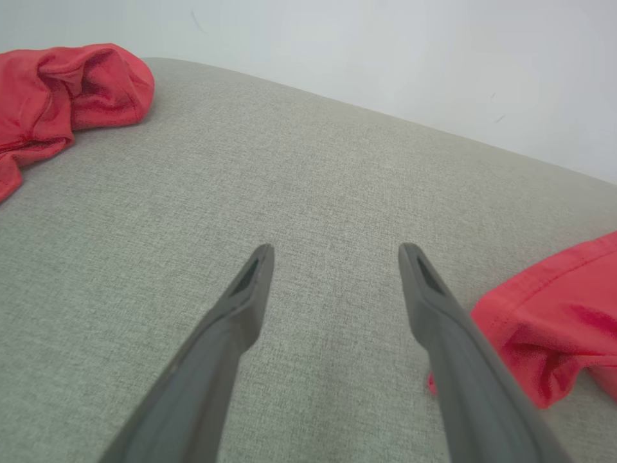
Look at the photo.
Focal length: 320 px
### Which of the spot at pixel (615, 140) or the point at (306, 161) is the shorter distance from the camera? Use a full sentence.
Of the spot at pixel (615, 140) and the point at (306, 161), the one in front from the camera's view is the point at (306, 161).

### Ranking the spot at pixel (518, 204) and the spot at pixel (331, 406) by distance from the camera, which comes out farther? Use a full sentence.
Out of the spot at pixel (518, 204) and the spot at pixel (331, 406), the one further from the camera is the spot at pixel (518, 204).

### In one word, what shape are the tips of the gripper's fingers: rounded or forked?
rounded

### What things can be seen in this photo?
two red cloths, a grey surface, a pale wall, gripper fingers

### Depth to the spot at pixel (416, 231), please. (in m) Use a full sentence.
The estimated depth of the spot at pixel (416, 231) from the camera is 0.24 metres.

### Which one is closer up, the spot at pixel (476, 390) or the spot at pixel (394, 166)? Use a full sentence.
Between the spot at pixel (476, 390) and the spot at pixel (394, 166), the one closer to the camera is the spot at pixel (476, 390).

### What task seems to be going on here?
probably picking up or handling fabric

